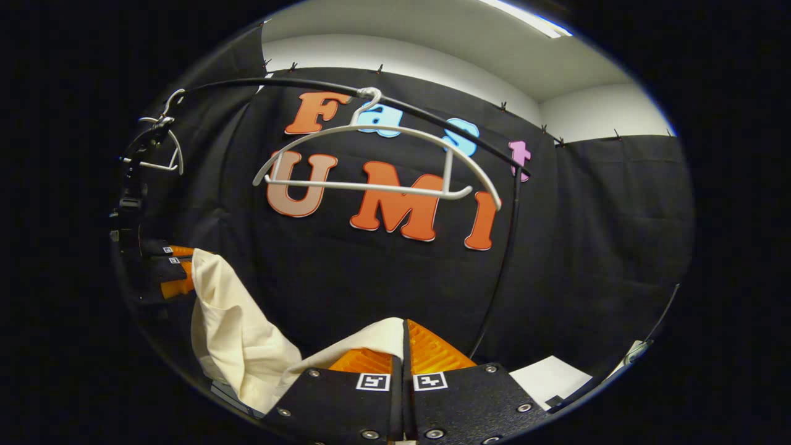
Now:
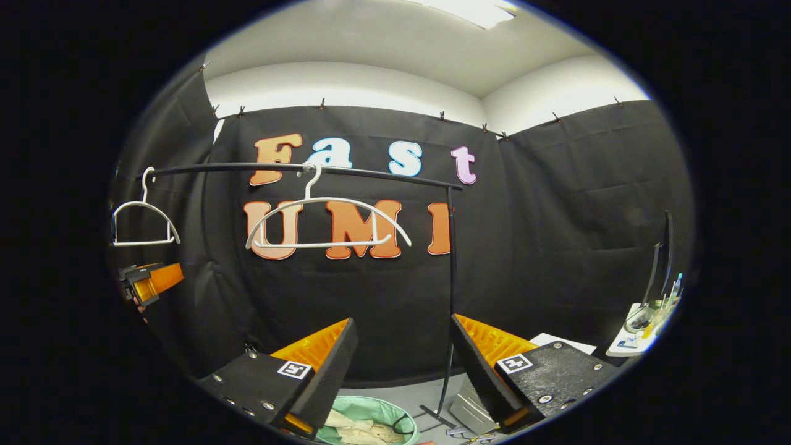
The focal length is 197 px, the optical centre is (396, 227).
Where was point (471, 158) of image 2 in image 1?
[527, 155]
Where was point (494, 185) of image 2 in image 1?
[544, 190]
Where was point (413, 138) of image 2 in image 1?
[472, 120]
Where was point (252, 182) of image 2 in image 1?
[288, 130]
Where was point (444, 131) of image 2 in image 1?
[504, 121]
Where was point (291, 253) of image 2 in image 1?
[312, 211]
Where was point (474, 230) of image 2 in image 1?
[516, 231]
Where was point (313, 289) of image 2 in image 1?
[324, 259]
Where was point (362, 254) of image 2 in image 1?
[391, 230]
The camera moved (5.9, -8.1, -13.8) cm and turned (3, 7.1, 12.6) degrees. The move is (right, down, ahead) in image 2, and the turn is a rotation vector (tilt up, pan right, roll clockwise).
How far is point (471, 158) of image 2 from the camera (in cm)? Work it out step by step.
In image 1: (527, 155)
Lens distortion: too large to triangulate
Estimated depth ≈ 125.9 cm
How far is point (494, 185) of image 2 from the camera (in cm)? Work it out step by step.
In image 1: (544, 190)
Lens distortion: too large to triangulate
Estimated depth ≈ 132.2 cm
